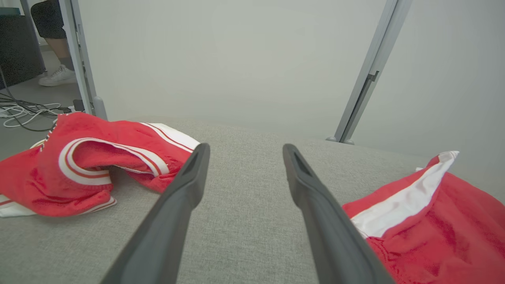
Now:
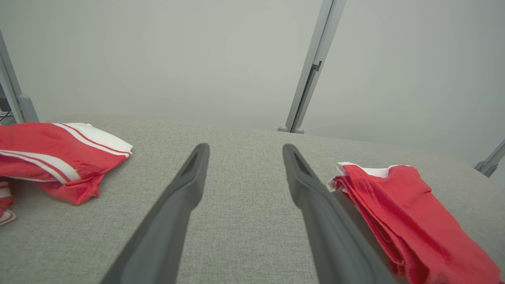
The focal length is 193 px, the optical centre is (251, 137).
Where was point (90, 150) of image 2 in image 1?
[174, 148]
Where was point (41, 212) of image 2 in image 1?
[136, 200]
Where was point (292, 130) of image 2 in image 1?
[341, 141]
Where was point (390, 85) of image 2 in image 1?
[456, 97]
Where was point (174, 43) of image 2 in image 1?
[232, 54]
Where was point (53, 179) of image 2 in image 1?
[149, 171]
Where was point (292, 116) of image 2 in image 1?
[342, 127]
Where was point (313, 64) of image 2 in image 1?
[369, 74]
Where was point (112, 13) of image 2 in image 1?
[180, 27]
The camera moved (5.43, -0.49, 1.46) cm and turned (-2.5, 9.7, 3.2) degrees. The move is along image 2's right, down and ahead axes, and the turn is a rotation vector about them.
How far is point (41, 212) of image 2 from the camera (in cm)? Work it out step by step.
Same point in image 1: (136, 200)
Lens distortion: too large to triangulate
Depth by eye ≈ 19.8 cm
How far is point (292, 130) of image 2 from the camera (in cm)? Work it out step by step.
Same point in image 1: (341, 141)
Lens distortion: small
With the camera's turn undone = (341, 141) rotated by (2.5, -9.7, -3.2) degrees = (304, 129)
Shift in x = 304 - 292 = 12 px
Pixels from centre = 304 - 251 = 53 px
Depth = (focal length × move right - pixels from centre × move ahead) / shift = (193 × 5.43 - 53 × 1.46) / 12 = (1047.99 - 77.38) / 12 = 970.61 / 12 = 80.9 cm
